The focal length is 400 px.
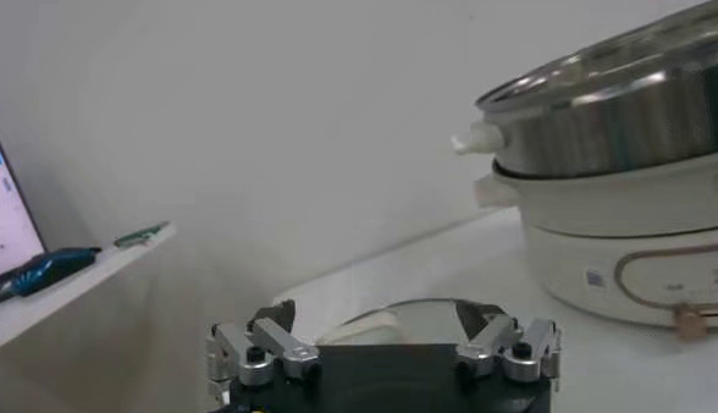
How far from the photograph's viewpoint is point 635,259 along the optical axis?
319 mm

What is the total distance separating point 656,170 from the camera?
0.923 ft

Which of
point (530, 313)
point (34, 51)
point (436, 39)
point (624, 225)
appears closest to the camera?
point (624, 225)

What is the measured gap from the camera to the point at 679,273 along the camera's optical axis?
0.303 metres

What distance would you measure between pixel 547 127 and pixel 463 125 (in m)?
0.387

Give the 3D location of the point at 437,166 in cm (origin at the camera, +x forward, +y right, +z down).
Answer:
(72.8, 14.1, -7.1)

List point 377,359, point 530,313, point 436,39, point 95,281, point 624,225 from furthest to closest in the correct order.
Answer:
point 436,39 → point 95,281 → point 530,313 → point 624,225 → point 377,359

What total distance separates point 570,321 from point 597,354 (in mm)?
51

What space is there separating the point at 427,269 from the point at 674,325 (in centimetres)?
33.7

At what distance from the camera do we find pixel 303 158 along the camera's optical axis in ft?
2.438

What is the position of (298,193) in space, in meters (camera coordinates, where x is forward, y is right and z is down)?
(0.760, -0.114, -0.024)

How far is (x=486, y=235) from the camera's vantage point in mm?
656

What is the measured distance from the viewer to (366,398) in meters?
0.142

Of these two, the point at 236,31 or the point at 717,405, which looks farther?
the point at 236,31

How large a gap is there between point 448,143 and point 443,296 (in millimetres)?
299

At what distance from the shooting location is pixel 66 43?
72.5cm

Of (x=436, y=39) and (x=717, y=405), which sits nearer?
(x=717, y=405)

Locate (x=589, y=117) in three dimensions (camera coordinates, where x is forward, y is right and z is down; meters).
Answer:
(0.300, 0.170, -0.065)

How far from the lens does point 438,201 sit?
2.438 ft

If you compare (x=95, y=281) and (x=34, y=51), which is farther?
(x=34, y=51)

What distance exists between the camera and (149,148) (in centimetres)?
76.1

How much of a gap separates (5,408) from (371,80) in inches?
45.28
